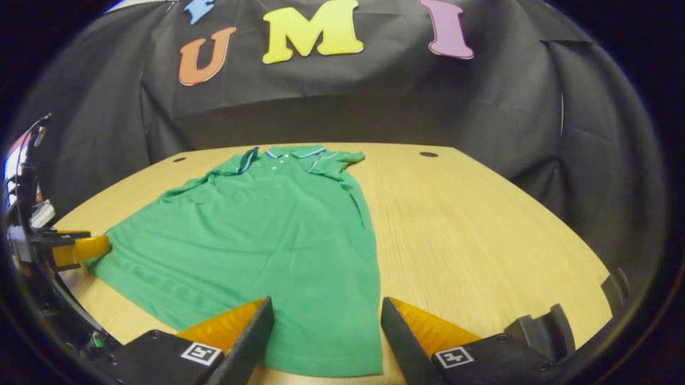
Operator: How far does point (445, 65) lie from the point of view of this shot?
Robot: 0.528 metres
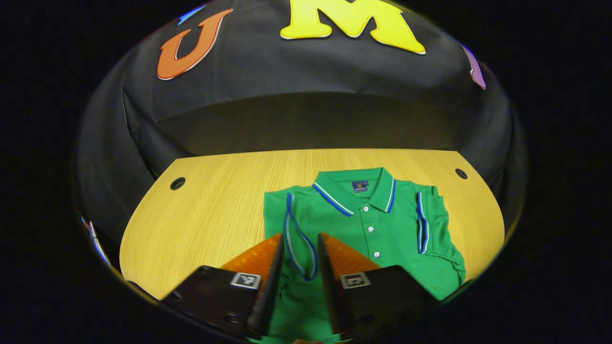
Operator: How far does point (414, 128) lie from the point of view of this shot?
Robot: 0.301 metres
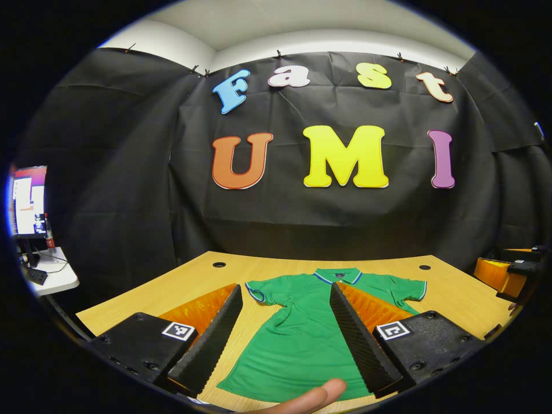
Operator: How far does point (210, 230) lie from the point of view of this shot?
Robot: 0.808 metres
